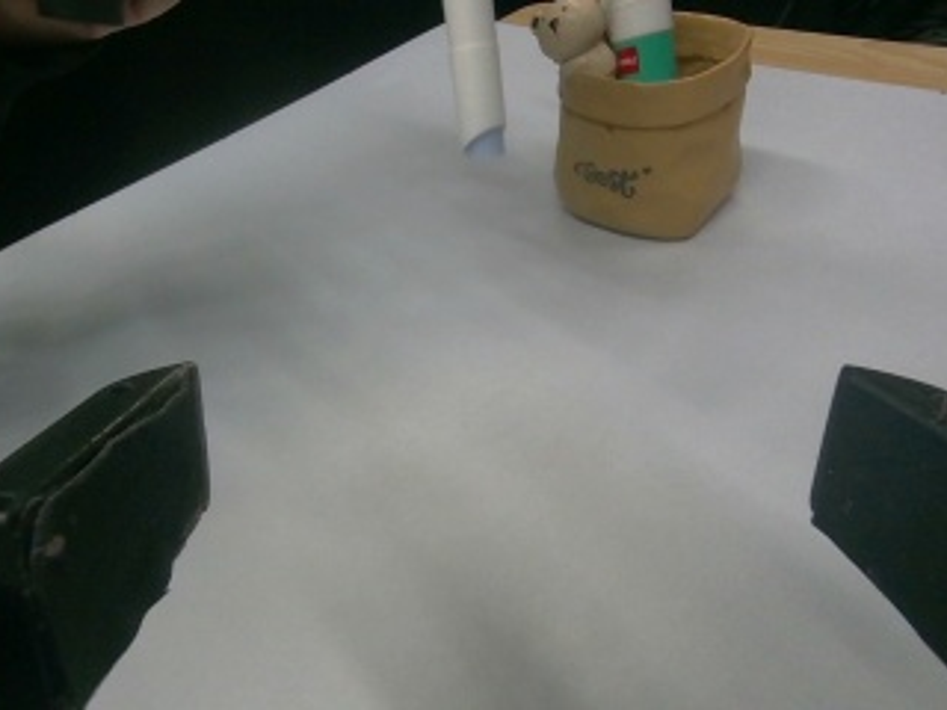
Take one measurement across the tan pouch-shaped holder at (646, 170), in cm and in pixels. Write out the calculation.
Real span ≈ 7.4 cm
Opposite edges: (561, 114), (737, 132)
Apparent span = sqrt((737 - 561)^2 + (132 - 114)^2) = 177 px
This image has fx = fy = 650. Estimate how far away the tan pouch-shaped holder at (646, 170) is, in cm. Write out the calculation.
Distance from the camera = focal length * real span / apparent span = 650 * 7.4 / 177 = 27.2 cm
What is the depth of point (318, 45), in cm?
55.8
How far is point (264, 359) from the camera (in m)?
0.30
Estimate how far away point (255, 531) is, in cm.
23.2
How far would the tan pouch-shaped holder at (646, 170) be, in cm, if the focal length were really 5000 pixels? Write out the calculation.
Distance from the camera = focal length * real span / apparent span = 5000 * 7.4 / 177 = 209.0 cm
